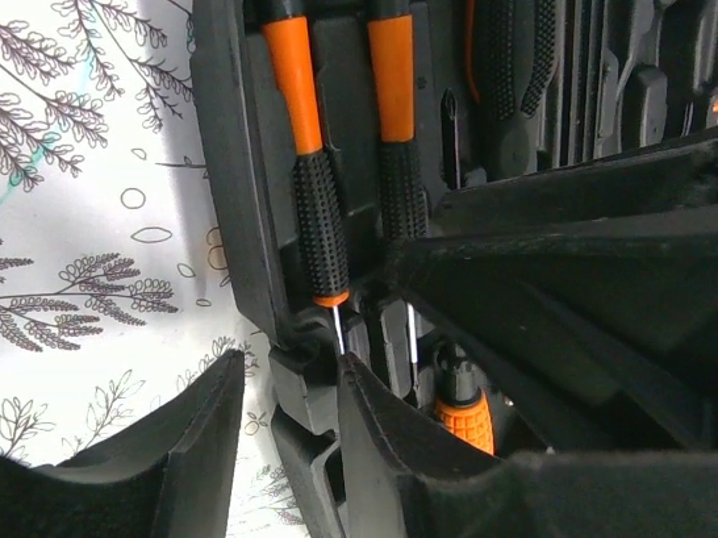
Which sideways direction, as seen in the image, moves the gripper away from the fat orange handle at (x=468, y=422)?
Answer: Left
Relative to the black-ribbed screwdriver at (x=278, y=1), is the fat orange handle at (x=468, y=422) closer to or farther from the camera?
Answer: Farther
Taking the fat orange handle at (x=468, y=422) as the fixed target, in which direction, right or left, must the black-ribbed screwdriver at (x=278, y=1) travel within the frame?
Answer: Right
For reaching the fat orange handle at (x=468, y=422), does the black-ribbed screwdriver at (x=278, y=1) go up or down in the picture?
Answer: Down
